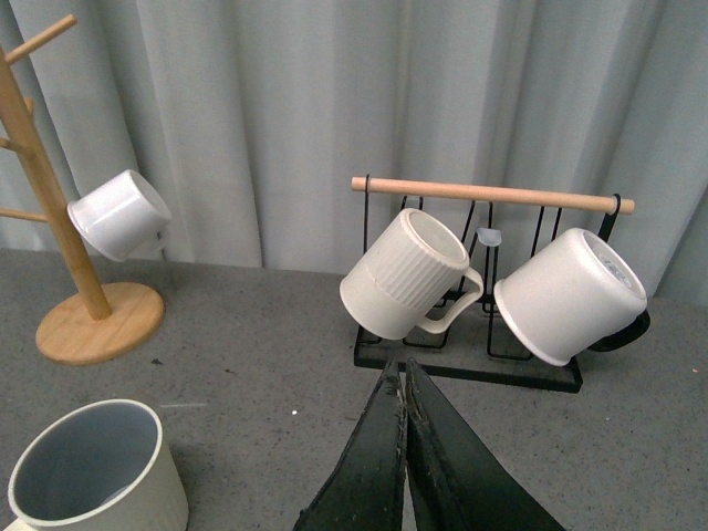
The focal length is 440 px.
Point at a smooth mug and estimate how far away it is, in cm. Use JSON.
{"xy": [576, 293], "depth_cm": 34.2}
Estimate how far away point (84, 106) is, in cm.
48.0
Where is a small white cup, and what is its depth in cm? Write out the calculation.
Position in the image: (124, 215)
Edges: (99, 186), (141, 245)
Size in the image = sqrt((141 - 99)^2 + (245 - 186)^2) = 72 px
Physical size ≈ 6.7 cm
Depth = focal length * physical size / size in the image = 440 * 6.7 / 72 = 40.9 cm
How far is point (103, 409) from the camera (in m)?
0.291
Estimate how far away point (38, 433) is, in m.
0.385
